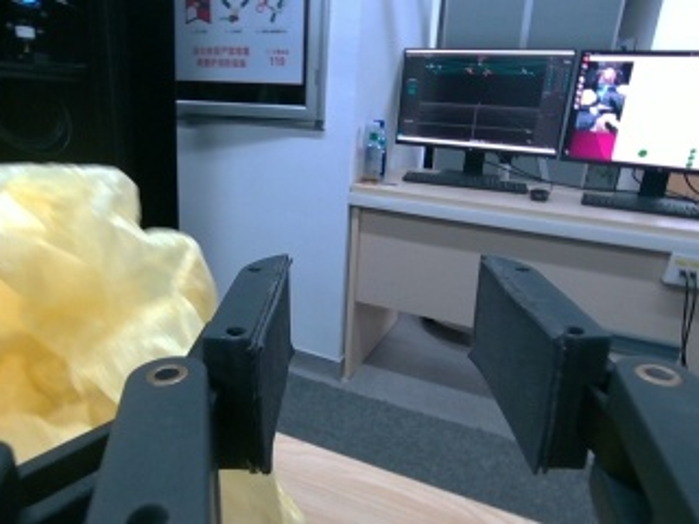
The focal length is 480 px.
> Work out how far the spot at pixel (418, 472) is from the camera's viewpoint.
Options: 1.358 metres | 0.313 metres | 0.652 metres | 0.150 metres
1.358 metres
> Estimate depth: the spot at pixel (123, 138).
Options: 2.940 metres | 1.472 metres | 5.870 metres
1.472 metres
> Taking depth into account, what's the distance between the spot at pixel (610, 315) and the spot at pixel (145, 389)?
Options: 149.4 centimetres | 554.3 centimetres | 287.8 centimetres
149.4 centimetres
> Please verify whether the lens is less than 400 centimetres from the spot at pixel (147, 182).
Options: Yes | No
Yes
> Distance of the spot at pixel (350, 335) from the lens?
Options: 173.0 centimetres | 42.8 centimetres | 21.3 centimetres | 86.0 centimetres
173.0 centimetres
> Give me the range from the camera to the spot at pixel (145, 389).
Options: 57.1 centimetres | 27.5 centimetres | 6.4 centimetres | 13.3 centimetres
6.4 centimetres
